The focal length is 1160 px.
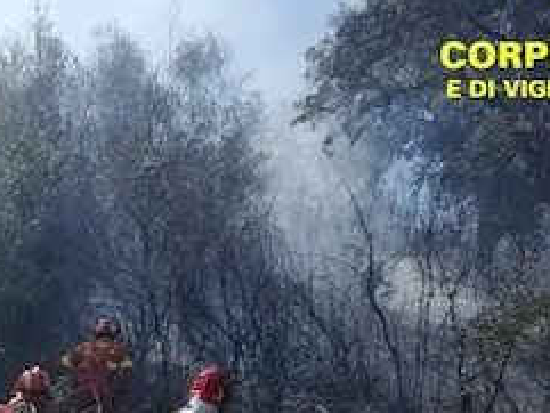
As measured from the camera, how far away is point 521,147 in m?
18.0

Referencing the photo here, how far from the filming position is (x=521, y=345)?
429 inches

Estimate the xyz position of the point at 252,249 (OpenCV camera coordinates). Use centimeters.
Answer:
(-27, 51, 1357)

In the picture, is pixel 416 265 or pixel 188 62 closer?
pixel 416 265

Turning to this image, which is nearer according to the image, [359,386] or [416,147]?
[359,386]

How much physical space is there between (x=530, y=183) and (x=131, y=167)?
762 centimetres

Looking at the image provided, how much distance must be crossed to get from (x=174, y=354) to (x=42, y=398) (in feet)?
19.9

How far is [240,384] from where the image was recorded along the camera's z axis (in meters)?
12.5

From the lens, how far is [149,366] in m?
13.5

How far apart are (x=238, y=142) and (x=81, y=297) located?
3773 millimetres

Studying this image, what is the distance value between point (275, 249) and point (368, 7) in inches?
253

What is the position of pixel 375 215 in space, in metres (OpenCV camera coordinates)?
(1.49, 0.14, 17.67)

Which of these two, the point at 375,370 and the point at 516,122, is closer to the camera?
the point at 375,370

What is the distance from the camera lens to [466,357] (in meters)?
11.9

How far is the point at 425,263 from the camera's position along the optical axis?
41.8ft

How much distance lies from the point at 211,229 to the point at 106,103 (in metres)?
5.62

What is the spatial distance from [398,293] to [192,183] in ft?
9.31

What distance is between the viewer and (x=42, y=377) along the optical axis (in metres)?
7.47

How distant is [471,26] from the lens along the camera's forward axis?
18141 mm

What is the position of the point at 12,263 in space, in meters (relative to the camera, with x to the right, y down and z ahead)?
(-2.86, 0.62, 12.48)

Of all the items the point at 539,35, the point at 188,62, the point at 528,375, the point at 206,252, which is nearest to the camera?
the point at 528,375

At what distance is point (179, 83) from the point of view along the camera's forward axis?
63.1 feet

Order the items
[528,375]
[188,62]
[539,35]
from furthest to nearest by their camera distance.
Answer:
[188,62] → [539,35] → [528,375]
